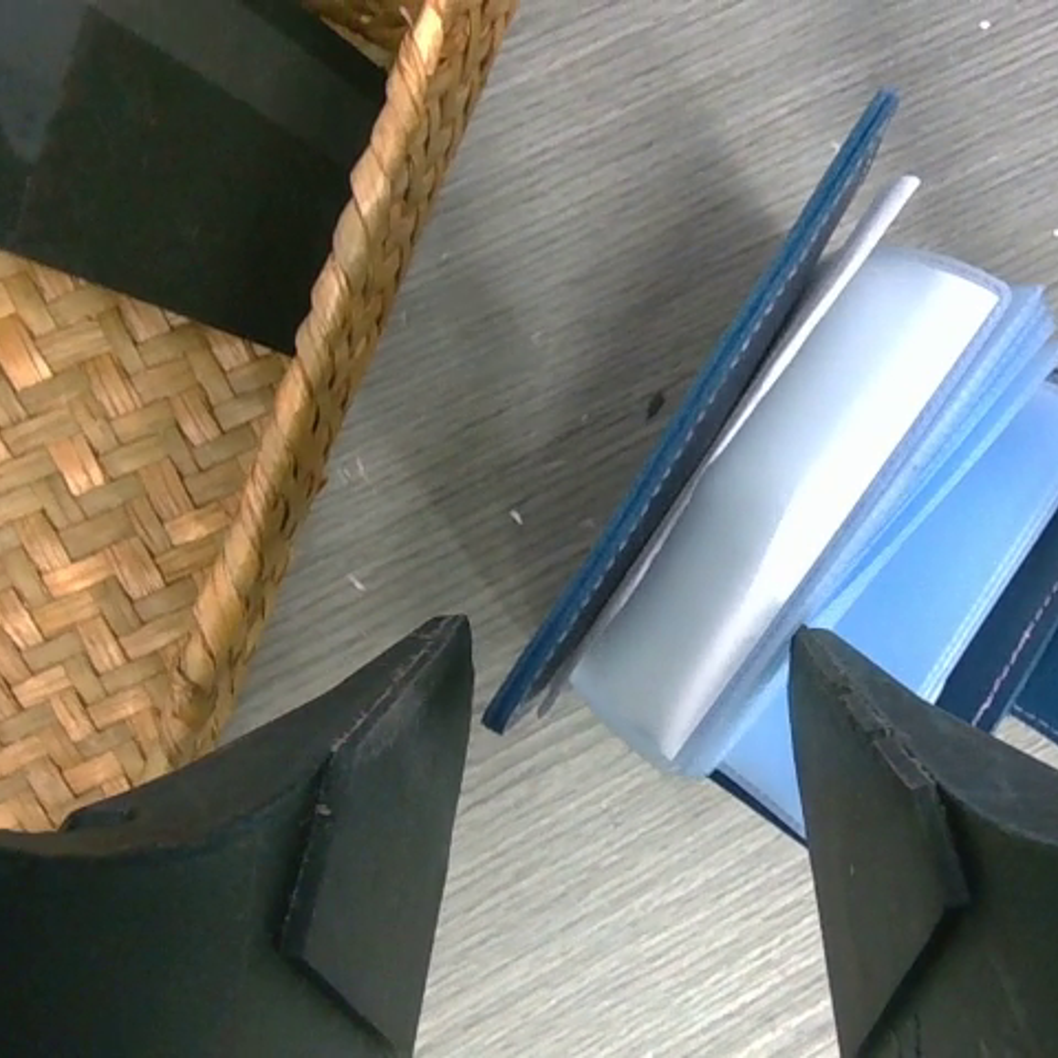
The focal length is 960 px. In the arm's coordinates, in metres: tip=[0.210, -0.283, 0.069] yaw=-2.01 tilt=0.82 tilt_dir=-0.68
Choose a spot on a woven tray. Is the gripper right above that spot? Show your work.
Woven tray: pixel (16, 461)
Going straight down, the gripper lands at: (609, 637)
Error right in the picture ~ -0.102 m
Error up in the picture ~ 0.028 m
Picture right, in the arm's axes = (cos(yaw), sin(yaw)) = (cos(-2.01), sin(-2.01)) = (-0.425, -0.905)
Picture up, in the arm's axes = (-sin(yaw), cos(yaw)) = (0.905, -0.425)
Move = error right * picture right + error up * picture up = -0.102 * (-0.425, -0.905) + 0.028 * (0.905, -0.425) = (0.069, 0.080) m
Target = tip + move = (0.210, -0.283) + (0.069, 0.080) = (0.279, -0.203) m
Distance to move = sqrt(0.069**2 + 0.080**2) = 0.106 m
Lined up (within 0.02 m)? 0.106 >= 0.02, so no
